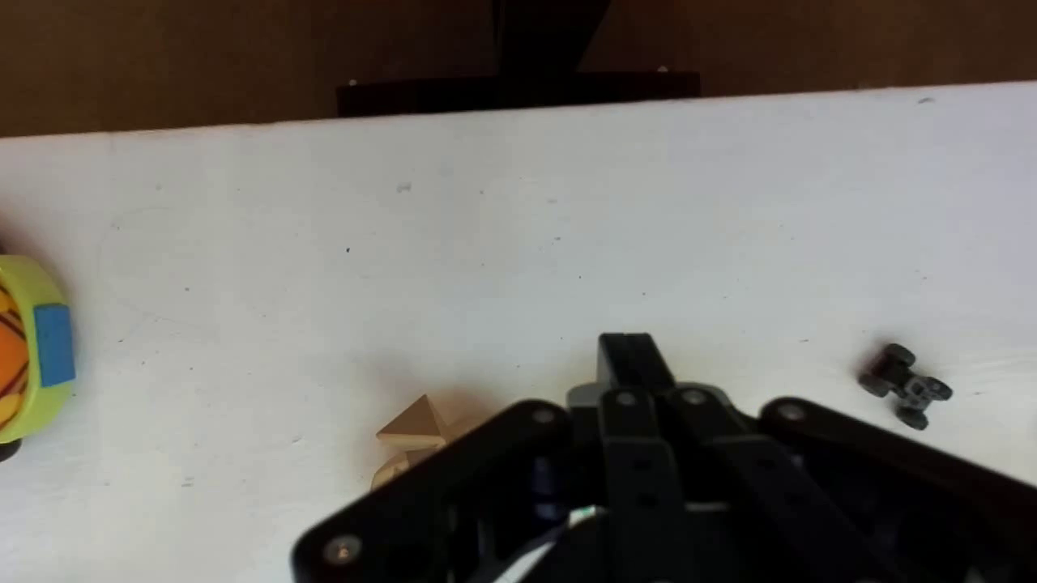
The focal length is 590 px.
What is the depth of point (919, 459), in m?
0.105
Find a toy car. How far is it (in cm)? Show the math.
Pixel: (37, 369)
Edge pixels: (37, 263), (37, 431)
Apparent size = 431 − 263 = 168 px
Real size ≈ 6.8 cm
Distance from the camera = focal length × real size / apparent size = 590 × 6.8 / 168 = 23.9 cm
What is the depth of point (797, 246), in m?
0.280
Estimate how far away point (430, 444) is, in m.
0.234
